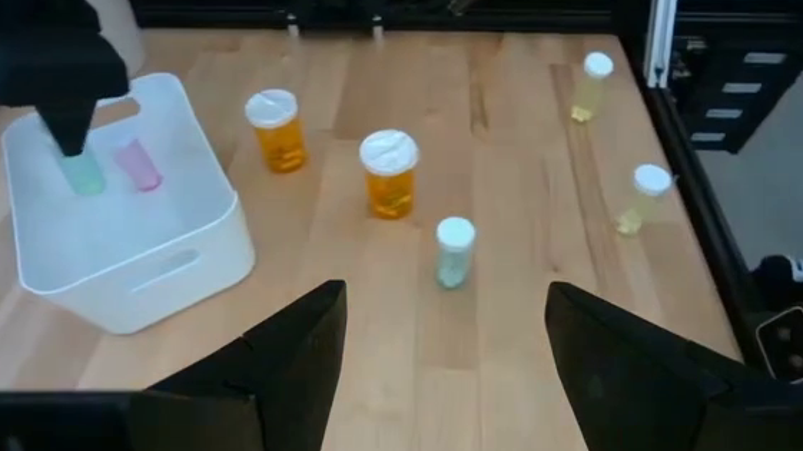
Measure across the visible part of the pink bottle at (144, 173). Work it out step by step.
True size ≈ 4.6 cm
Edge pixels: (125, 148), (155, 188)
Size in the image = √((155 - 125)² + (188 - 148)²) = 50 px
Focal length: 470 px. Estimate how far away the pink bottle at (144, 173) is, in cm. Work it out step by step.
Depth = focal length · true size / size in the image = 470 · 4.6 / 50 = 43.2 cm
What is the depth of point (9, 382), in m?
0.326
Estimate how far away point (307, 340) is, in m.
0.079
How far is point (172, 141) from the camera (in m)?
0.440
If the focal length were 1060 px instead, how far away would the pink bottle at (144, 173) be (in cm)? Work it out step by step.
Depth = focal length · true size / size in the image = 1060 · 4.6 / 50 = 97.5 cm
